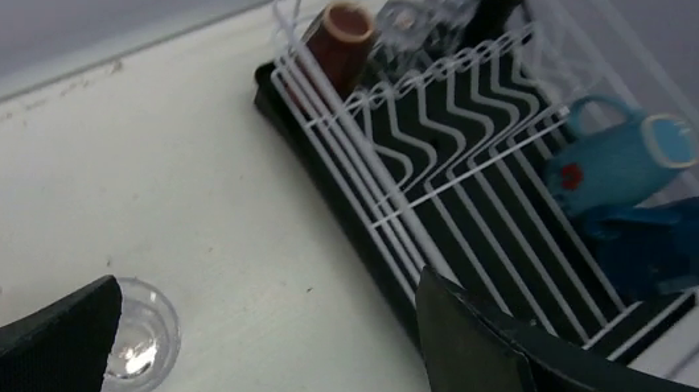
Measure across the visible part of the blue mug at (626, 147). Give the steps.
True span ≈ 8.7 cm
Edge pixels: (610, 204), (638, 108)
Span in the image = √((638 - 610)² + (204 - 108)²) = 100 px
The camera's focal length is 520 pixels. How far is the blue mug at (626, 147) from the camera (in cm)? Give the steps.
Distance from the camera = focal length · true span / span in the image = 520 · 8.7 / 100 = 45.2 cm
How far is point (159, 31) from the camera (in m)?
0.527
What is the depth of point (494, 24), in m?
0.508
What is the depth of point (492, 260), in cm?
48.1
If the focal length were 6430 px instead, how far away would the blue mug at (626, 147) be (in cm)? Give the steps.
Distance from the camera = focal length · true span / span in the image = 6430 · 8.7 / 100 = 559.4 cm
